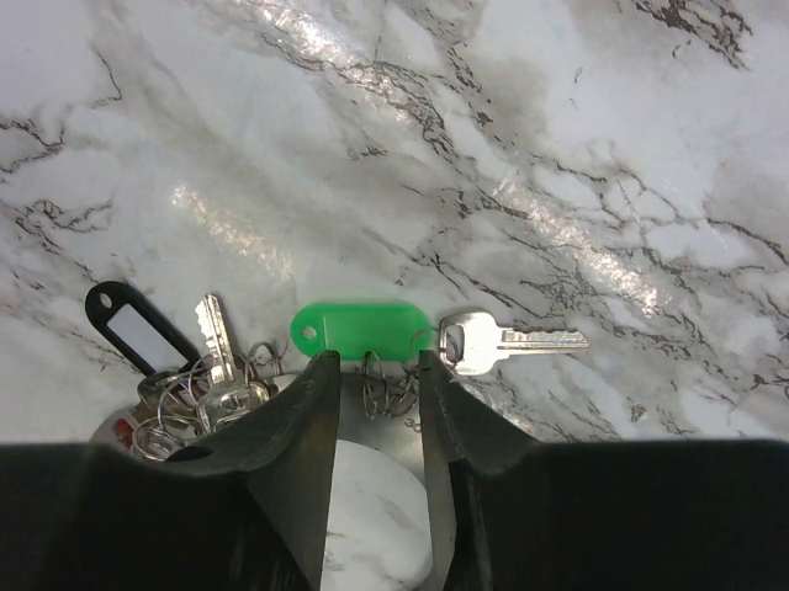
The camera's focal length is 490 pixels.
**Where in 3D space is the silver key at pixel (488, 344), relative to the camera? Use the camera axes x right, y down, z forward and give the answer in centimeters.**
(3.2, 1.6, 17.2)

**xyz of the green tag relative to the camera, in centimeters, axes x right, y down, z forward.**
(-0.2, 1.1, 16.9)

